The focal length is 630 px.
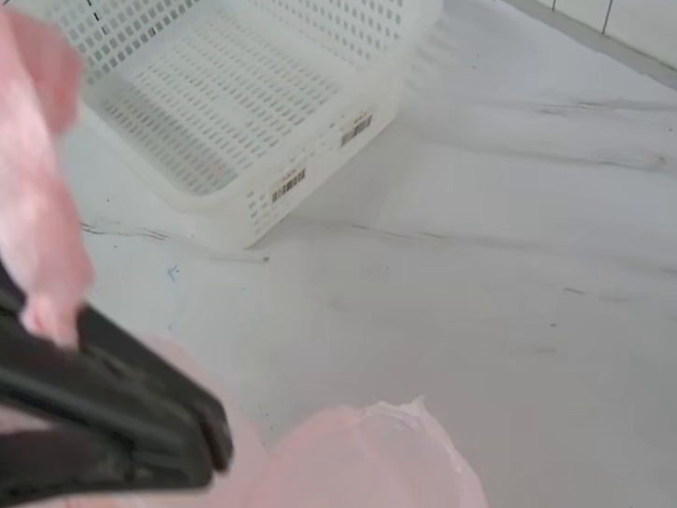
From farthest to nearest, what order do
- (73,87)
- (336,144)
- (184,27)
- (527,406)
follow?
(184,27) > (336,144) > (527,406) > (73,87)

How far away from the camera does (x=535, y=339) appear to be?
1.527 feet

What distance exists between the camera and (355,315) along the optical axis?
0.497 metres

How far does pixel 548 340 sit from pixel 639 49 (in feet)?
1.020

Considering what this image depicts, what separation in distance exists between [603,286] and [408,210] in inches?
6.44

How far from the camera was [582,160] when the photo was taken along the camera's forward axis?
54.9 centimetres

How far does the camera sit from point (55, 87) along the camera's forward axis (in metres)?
0.085

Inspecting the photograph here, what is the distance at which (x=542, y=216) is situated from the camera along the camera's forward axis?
524mm

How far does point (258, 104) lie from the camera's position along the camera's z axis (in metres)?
0.636

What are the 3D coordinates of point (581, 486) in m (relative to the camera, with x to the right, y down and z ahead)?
(0.158, 0.143, 0.403)

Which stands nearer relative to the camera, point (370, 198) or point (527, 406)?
point (527, 406)

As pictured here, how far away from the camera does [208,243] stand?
547 mm

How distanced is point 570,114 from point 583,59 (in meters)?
0.063

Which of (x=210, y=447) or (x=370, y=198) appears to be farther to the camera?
(x=370, y=198)

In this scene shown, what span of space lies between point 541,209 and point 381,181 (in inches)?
5.33

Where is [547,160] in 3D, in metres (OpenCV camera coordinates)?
(0.173, -0.068, 0.555)

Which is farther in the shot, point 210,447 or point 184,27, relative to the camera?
point 184,27

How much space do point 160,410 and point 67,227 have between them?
2.8 centimetres

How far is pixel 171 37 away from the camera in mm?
709

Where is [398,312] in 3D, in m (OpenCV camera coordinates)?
(0.046, 0.046, 0.493)

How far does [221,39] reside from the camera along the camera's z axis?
69.7 centimetres

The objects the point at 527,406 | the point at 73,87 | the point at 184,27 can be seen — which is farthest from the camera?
the point at 184,27

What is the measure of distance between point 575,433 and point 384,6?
14.24 inches
